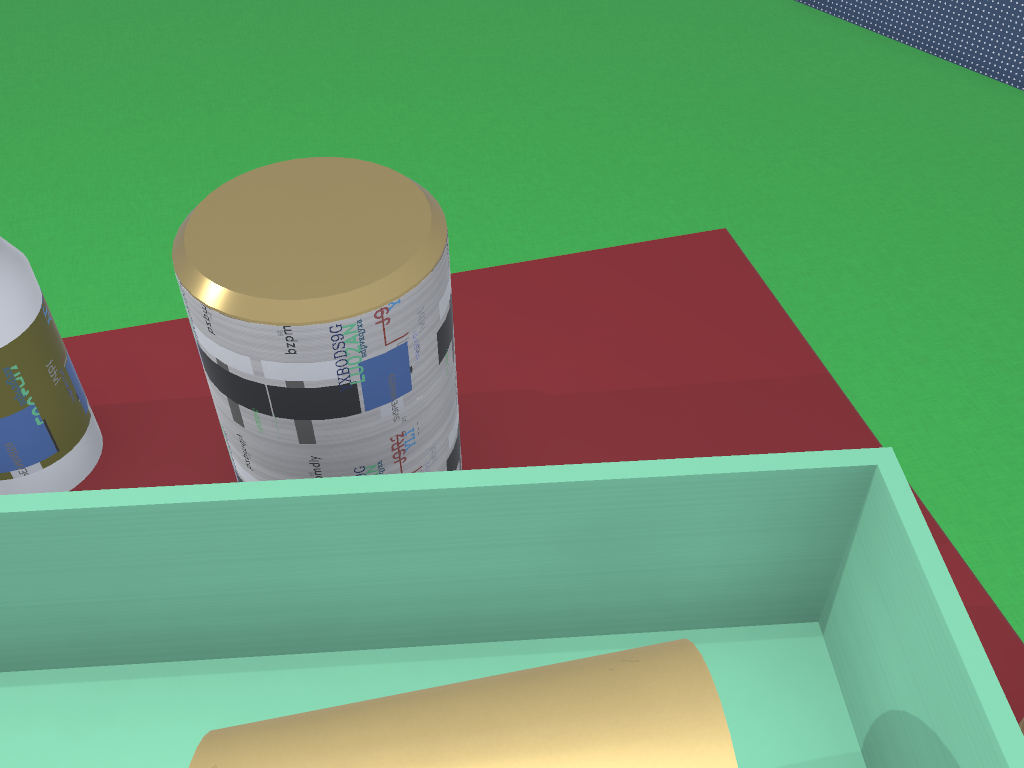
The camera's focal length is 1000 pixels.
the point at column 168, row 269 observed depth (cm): 194
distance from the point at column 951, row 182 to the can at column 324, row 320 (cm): 218
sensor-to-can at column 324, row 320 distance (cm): 25
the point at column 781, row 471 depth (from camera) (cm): 25
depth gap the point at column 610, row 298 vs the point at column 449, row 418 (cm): 11
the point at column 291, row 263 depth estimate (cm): 26
